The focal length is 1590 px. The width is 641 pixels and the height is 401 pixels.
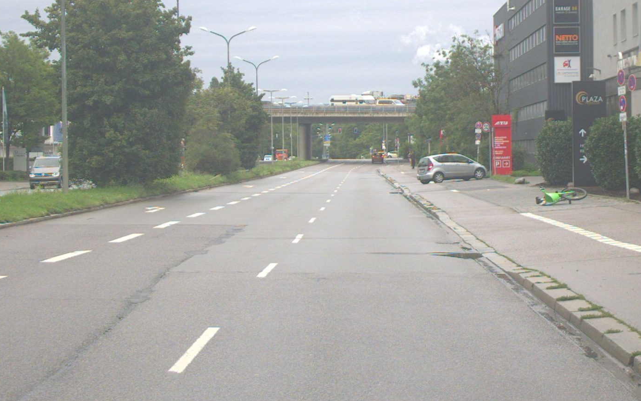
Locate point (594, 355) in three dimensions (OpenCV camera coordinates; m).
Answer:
(2.10, 1.18, 12.16)

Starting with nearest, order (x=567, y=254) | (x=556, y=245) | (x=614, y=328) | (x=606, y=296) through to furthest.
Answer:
(x=614, y=328) < (x=606, y=296) < (x=567, y=254) < (x=556, y=245)

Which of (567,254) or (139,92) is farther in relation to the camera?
(139,92)

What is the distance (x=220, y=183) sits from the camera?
7839cm

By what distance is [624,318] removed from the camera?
45.2 ft

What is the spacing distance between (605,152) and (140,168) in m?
17.0

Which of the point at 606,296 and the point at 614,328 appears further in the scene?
the point at 606,296

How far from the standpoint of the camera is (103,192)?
48487mm

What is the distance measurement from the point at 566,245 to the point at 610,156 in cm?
2404

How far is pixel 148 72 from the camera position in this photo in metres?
56.6

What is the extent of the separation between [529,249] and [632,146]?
23938 millimetres

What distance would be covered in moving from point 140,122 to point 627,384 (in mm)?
46673

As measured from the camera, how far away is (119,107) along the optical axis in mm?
56599

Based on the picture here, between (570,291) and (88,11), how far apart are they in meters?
42.5

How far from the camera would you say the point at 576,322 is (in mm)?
14854

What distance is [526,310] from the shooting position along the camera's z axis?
15813 millimetres

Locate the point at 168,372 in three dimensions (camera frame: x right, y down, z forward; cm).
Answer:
(-108, 122, 1132)

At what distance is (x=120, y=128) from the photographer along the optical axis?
56371mm

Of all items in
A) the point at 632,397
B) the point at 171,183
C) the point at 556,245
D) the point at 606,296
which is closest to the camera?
the point at 632,397

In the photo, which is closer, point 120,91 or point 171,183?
point 120,91

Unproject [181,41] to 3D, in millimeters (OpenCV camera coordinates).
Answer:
(-5051, -5703, 57452)

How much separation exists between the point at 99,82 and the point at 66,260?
110 feet

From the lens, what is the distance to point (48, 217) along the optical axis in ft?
121
